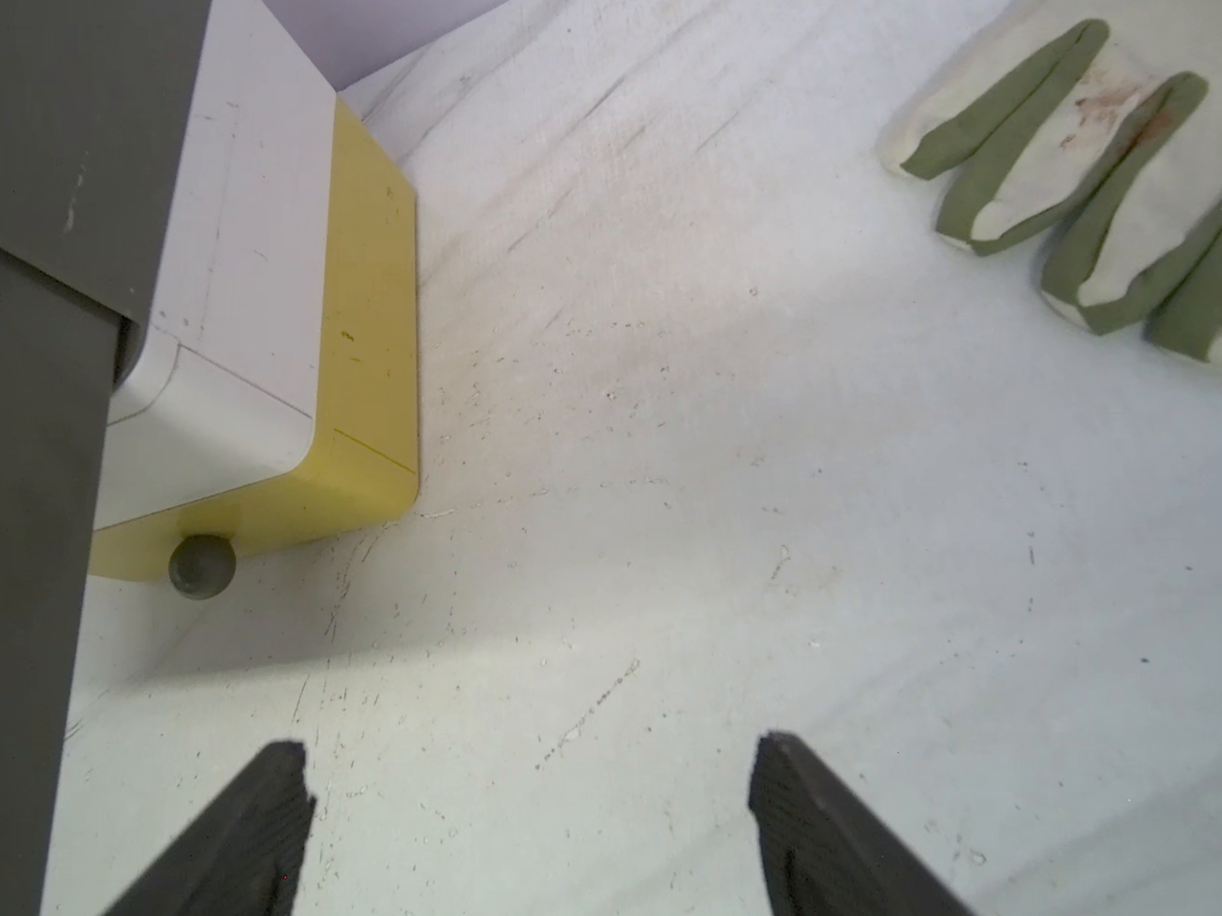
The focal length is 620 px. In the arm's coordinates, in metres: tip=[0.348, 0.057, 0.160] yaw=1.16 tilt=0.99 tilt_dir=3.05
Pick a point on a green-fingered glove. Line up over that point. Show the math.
Green-fingered glove: at (1143, 185)
Where the gripper would land: (706, 756)
Error right in the image: about 0.164 m
Error up in the image: about 0.161 m
Image right, in the arm's axes = (cos(yaw), sin(yaw)) = (cos(1.16), sin(1.16)) = (0.399, 0.917)
Image up, in the arm's axes = (-sin(yaw), cos(yaw)) = (-0.917, 0.399)
Move = error right * image right + error up * image up = 0.164 * (0.399, 0.917) + 0.161 * (-0.917, 0.399) = (-0.082, 0.215) m
New position = tip + move = (0.348, 0.057) + (-0.082, 0.215) = (0.266, 0.272) m
Distance to move = sqrt((-0.082)^2 + 0.215^2) = 0.230 m
Already lined up (within 0.02 m)? 0.230 >= 0.02, so no
